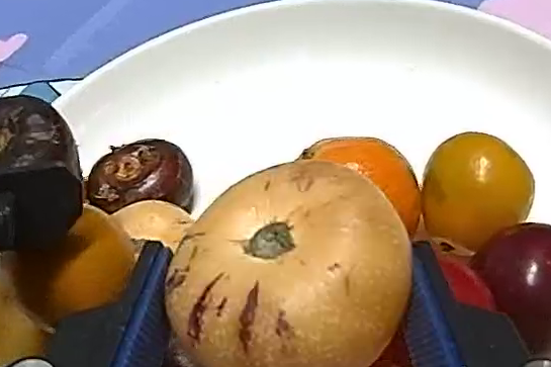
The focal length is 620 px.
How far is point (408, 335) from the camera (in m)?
0.107
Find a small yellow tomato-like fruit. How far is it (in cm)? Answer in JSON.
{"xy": [476, 188], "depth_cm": 17.7}
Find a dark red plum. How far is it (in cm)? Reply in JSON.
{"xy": [538, 277], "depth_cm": 14.7}
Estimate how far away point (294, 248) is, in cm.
10.4
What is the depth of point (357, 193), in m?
0.112
